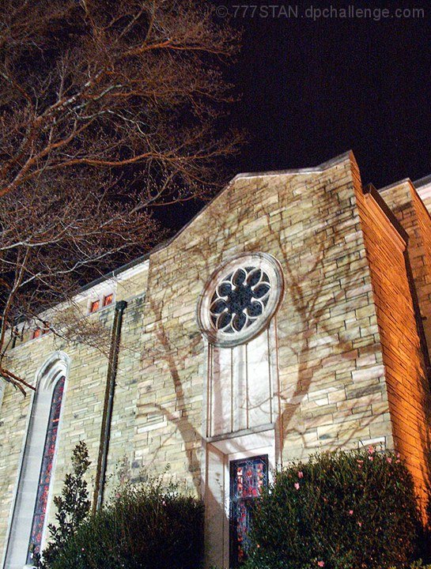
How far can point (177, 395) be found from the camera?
10.0 meters

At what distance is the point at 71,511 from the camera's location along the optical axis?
32.9 ft

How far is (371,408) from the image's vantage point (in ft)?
23.9

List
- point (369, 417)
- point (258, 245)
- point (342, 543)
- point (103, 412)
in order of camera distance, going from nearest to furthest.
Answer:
1. point (342, 543)
2. point (369, 417)
3. point (258, 245)
4. point (103, 412)

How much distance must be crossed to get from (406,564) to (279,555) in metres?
1.46

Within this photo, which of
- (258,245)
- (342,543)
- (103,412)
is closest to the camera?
(342,543)

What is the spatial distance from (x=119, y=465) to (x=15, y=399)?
20.7ft

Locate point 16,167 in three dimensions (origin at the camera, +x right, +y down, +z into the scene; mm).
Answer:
(-3730, -2183, 9312)

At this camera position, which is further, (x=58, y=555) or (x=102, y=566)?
(x=58, y=555)

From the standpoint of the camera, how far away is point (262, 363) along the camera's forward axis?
906 centimetres

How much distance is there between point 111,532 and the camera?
24.8 ft

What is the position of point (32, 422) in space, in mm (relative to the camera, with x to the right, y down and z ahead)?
(-5407, 4085, 14727)

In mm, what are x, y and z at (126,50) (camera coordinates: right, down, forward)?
(-1616, -4227, 9000)

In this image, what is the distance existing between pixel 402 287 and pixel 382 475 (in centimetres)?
458

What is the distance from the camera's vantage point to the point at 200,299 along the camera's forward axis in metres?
10.8

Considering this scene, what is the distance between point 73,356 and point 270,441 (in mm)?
8114

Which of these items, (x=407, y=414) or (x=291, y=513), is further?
(x=407, y=414)

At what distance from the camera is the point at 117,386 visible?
499 inches

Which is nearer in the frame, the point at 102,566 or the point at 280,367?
the point at 102,566

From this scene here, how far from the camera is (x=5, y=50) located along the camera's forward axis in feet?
28.8

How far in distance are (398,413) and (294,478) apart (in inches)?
78.3

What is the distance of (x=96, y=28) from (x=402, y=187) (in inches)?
284

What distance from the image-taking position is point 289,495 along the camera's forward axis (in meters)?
6.38
